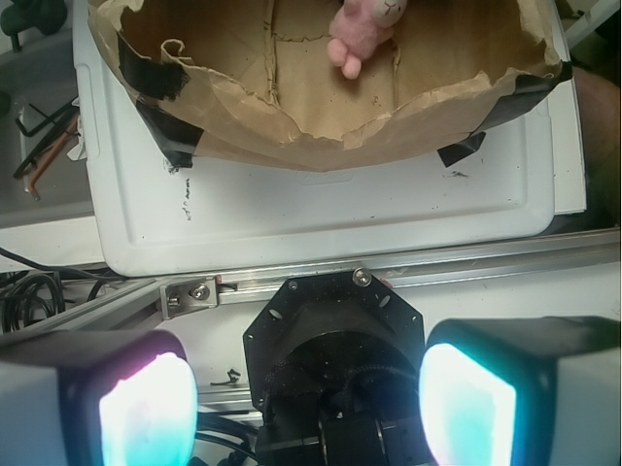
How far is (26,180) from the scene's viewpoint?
1.280 feet

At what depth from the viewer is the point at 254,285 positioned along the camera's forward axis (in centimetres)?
30.4

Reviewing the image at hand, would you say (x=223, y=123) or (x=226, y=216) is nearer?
(x=223, y=123)

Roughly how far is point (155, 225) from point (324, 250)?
165 millimetres

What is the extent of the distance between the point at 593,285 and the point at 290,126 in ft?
1.094

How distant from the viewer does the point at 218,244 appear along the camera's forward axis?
0.304 meters

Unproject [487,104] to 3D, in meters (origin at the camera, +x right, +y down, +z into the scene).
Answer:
(0.100, -0.070, 0.161)

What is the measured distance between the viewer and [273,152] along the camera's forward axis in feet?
0.553

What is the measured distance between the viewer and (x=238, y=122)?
15.7cm

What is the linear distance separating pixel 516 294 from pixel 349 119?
0.731ft

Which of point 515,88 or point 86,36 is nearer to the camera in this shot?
point 515,88

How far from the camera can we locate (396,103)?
275 mm

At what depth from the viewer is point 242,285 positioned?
1.002 ft

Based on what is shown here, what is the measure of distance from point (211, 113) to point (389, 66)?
18.8cm

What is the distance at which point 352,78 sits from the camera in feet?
0.842

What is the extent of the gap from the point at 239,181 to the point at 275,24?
139mm

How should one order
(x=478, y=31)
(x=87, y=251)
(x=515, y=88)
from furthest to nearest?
(x=87, y=251) → (x=478, y=31) → (x=515, y=88)

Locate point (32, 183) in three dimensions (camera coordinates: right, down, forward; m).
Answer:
(-0.338, -0.070, 0.388)

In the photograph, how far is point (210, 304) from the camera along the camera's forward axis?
29.7cm

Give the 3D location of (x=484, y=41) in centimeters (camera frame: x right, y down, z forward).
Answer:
(15.6, -16.2, 24.9)

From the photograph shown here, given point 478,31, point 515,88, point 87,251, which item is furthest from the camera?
point 87,251

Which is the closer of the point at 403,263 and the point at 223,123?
the point at 223,123

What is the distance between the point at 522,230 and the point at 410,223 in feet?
0.334
